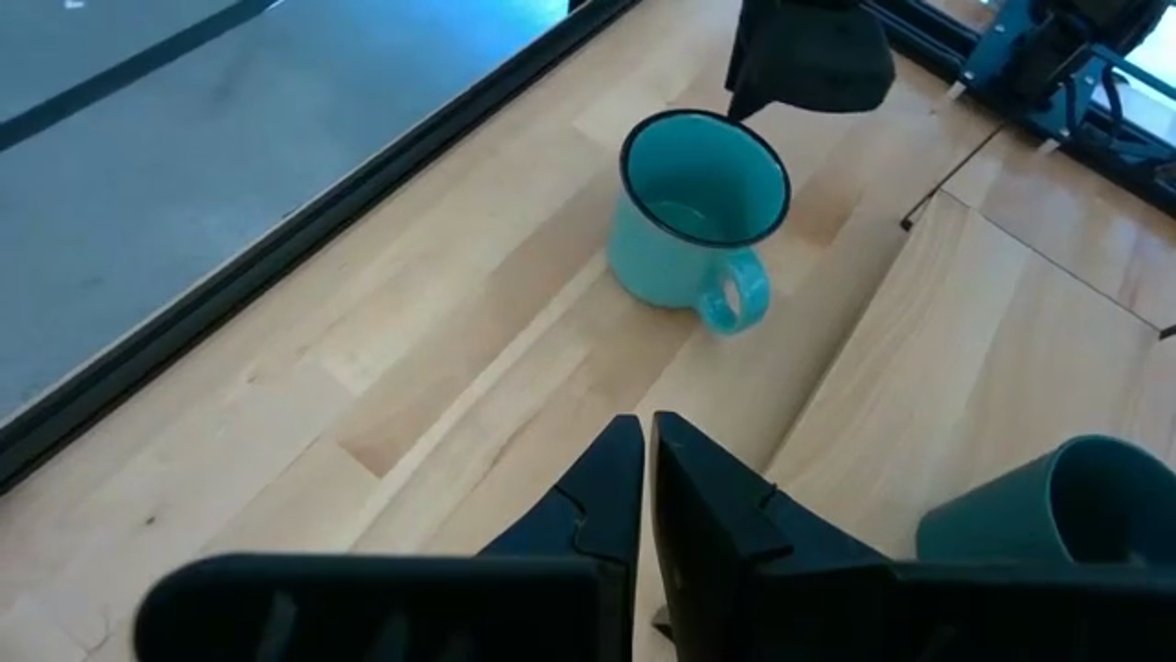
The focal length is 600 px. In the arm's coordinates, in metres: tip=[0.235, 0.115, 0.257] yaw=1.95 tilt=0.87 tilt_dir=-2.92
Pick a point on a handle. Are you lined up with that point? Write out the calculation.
Handle: at (741, 269)
Spot straight below the gripper: (531, 594)
Error right in the image ≈ 0.119 m
Error up in the image ≈ 0.184 m
Image right, in the arm's axes = (cos(yaw), sin(yaw)) = (cos(1.95), sin(1.95)) = (-0.370, 0.929)
Image up, in the arm's axes = (-sin(yaw), cos(yaw)) = (-0.929, -0.370)
Move = error right * image right + error up * image up = 0.119 * (-0.370, 0.929) + 0.184 * (-0.929, -0.370) = (-0.215, 0.042) m
New position = tip + move = (0.235, 0.115) + (-0.215, 0.042) = (0.020, 0.157) m
Distance to move = sqrt((-0.215)^2 + 0.042^2) = 0.219 m
Lined up (within 0.02 m)? 0.219 >= 0.02, so no
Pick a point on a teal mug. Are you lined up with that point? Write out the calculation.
Teal mug: at (704, 175)
Spot straight below the gripper: (531, 594)
Error right in the image ≈ 0.109 m
Error up in the image ≈ 0.279 m
Image right, in the arm's axes = (cos(yaw), sin(yaw)) = (cos(1.95), sin(1.95)) = (-0.370, 0.929)
Image up, in the arm's axes = (-sin(yaw), cos(yaw)) = (-0.929, -0.370)
Move = error right * image right + error up * image up = 0.109 * (-0.370, 0.929) + 0.279 * (-0.929, -0.370) = (-0.300, -0.002) m
New position = tip + move = (0.235, 0.115) + (-0.300, -0.002) = (-0.065, 0.113) m
Distance to move = sqrt((-0.300)^2 + (-0.002)^2) = 0.300 m
Lined up (within 0.02 m)? 0.300 >= 0.02, so no
